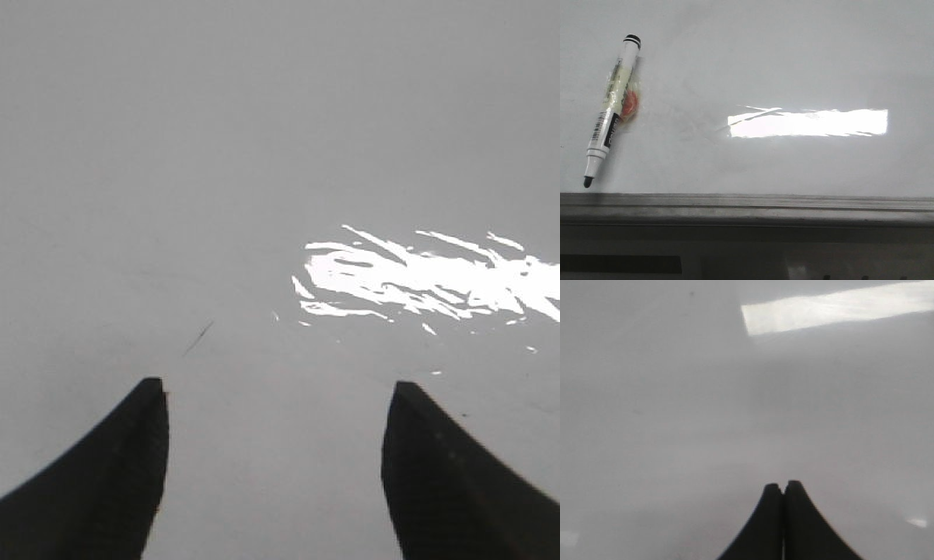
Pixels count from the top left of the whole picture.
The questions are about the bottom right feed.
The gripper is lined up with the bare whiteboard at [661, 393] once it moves 6.4 centimetres to the left and 1.7 centimetres up.
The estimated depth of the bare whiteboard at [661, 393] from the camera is 18.4 centimetres.
